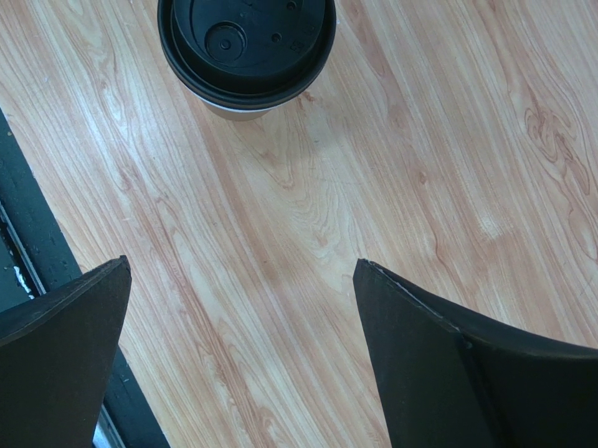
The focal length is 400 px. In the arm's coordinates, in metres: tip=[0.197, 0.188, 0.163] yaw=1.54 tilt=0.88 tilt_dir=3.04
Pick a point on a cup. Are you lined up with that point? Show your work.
Cup: at (246, 47)
Going straight down, the gripper lands at: (226, 244)
Offset right in the image: about 0.006 m
Offset up in the image: about 0.099 m
Image right, in the arm's axes = (cos(yaw), sin(yaw)) = (cos(1.54), sin(1.54)) = (0.031, 1.000)
Image up, in the arm's axes = (-sin(yaw), cos(yaw)) = (-1.000, 0.031)
Move = offset right * image right + offset up * image up = 0.006 * (0.031, 1.000) + 0.099 * (-1.000, 0.031) = (-0.099, 0.009) m
New position = tip + move = (0.197, 0.188) + (-0.099, 0.009) = (0.098, 0.197) m
Length of the move = sqrt((-0.099)^2 + 0.009^2) = 0.099 m
Lined up (within 0.02 m)? 0.099 >= 0.02, so no
